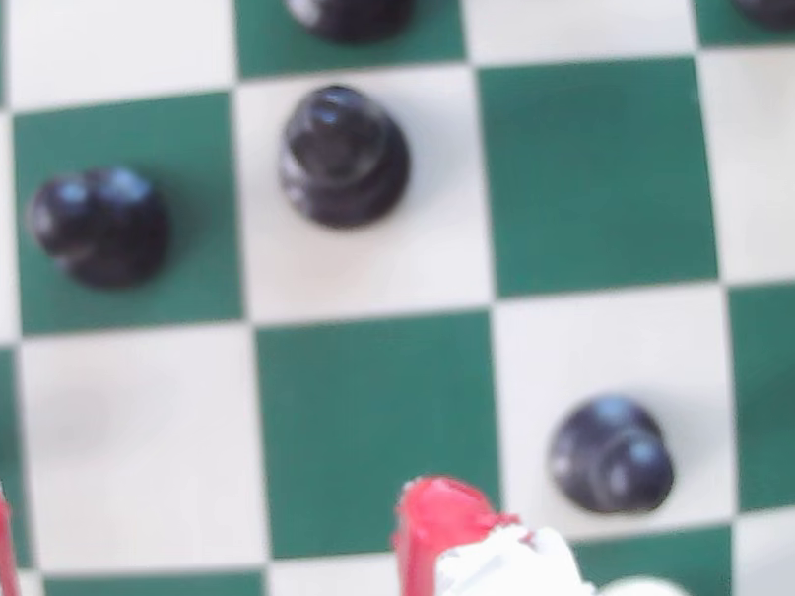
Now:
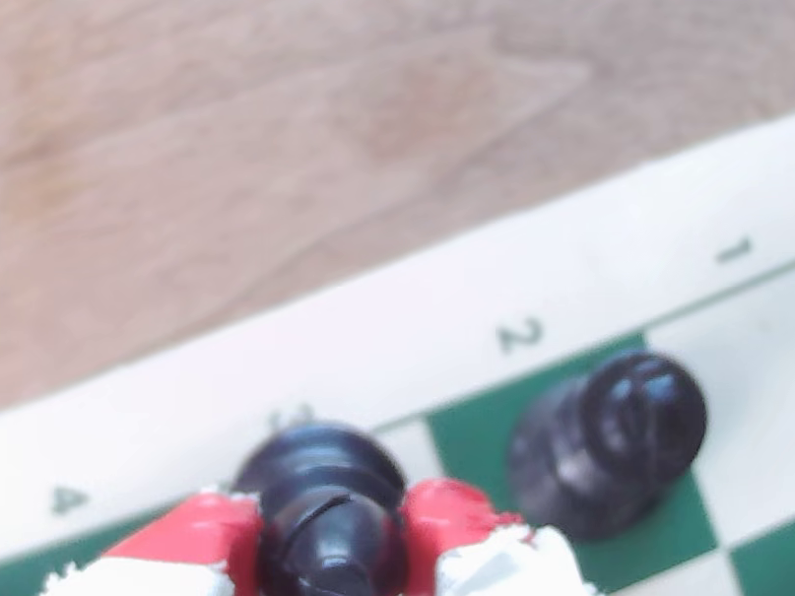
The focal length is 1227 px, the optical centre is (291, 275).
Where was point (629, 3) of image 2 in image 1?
out of view
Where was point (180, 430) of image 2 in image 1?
out of view
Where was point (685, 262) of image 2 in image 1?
out of view
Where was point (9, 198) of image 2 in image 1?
out of view
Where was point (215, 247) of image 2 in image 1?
out of view
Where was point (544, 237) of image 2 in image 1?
out of view
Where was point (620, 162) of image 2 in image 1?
out of view
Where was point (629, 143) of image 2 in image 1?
out of view
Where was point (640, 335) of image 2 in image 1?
out of view
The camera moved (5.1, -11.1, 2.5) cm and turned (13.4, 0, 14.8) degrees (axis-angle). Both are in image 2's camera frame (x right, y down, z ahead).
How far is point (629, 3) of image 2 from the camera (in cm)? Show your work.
Match in image 1: out of view, so can't triangulate
Depth: about 20.2 cm
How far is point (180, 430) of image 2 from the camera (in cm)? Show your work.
Match in image 1: out of view, so can't triangulate
Depth: about 19.1 cm
